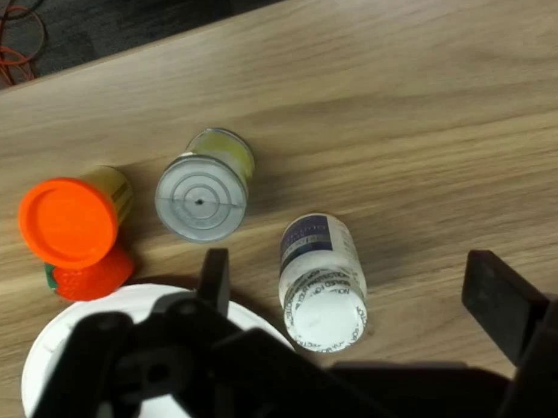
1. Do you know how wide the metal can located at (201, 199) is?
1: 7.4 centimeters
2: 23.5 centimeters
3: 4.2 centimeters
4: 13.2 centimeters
3
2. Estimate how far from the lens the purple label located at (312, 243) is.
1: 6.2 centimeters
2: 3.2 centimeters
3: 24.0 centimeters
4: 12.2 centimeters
3
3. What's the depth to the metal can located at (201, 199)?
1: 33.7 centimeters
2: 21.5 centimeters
2
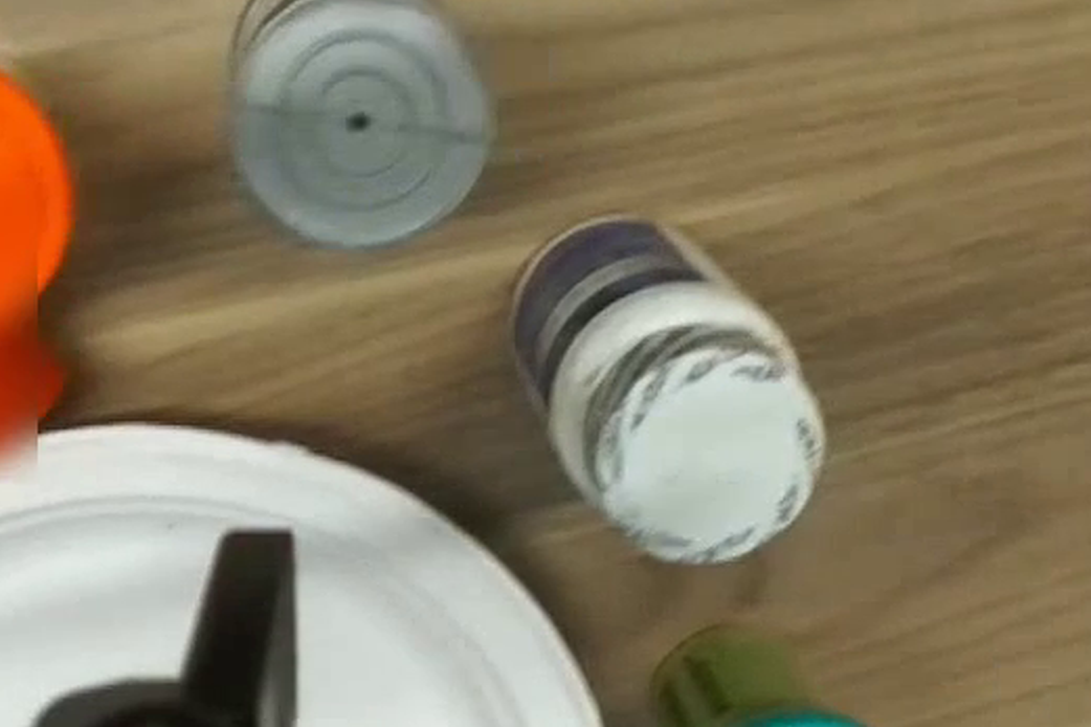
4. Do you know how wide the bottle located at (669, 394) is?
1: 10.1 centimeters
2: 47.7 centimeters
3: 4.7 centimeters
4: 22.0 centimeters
3
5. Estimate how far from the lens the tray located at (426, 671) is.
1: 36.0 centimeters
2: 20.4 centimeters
1
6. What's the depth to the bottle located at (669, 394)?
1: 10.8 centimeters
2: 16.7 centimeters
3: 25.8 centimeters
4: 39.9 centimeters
3
